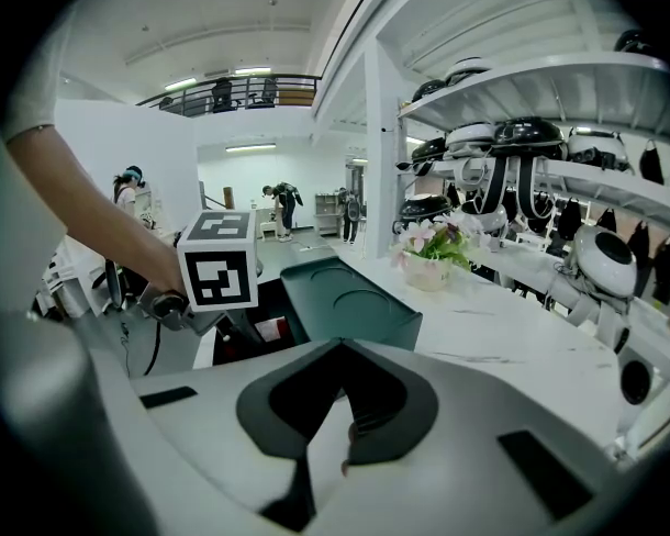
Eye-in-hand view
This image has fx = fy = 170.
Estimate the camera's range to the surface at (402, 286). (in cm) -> 40.6 cm
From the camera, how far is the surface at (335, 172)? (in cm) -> 433.5 cm
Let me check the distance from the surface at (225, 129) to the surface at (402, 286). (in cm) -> 431.6 cm
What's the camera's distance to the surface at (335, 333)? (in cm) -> 19.8 cm
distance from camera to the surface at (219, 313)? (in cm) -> 15.1 cm
